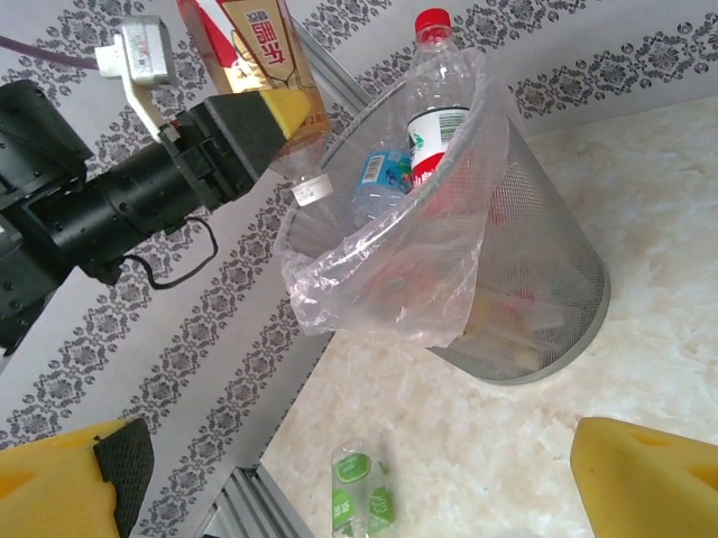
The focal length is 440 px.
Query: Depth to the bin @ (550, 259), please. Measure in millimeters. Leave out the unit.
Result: 400
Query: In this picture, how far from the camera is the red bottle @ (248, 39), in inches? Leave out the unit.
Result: 11.7
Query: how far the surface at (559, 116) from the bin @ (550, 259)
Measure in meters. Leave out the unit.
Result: 0.379
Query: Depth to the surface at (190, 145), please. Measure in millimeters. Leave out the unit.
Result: 296
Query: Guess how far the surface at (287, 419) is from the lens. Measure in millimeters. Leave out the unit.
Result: 797
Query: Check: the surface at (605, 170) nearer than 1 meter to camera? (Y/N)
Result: Y
